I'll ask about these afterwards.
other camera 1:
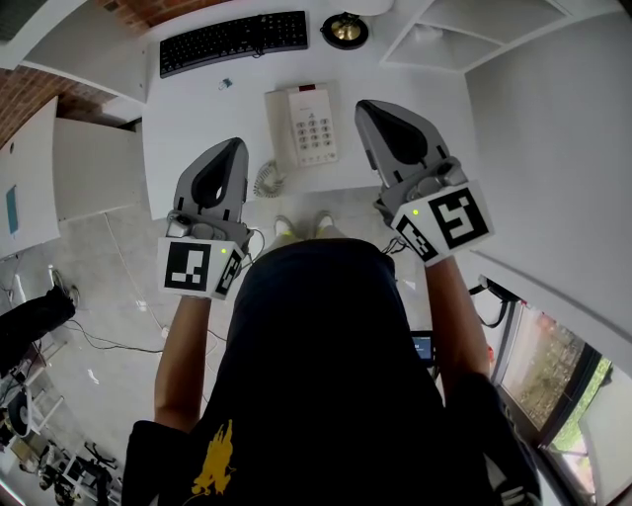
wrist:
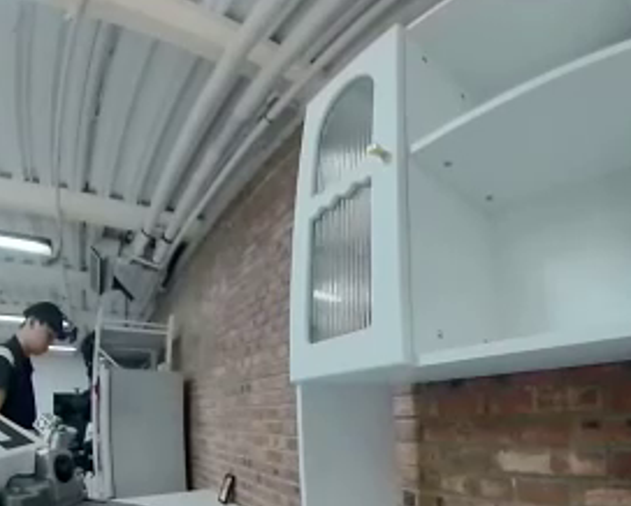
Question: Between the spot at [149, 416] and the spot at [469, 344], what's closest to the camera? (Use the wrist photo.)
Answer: the spot at [469, 344]

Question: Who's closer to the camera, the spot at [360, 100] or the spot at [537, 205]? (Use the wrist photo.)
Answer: the spot at [537, 205]

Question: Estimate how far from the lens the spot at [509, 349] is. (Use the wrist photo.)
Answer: 312 millimeters

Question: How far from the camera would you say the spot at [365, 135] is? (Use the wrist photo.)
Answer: 644 millimeters

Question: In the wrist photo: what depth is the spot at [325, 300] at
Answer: 613 millimeters

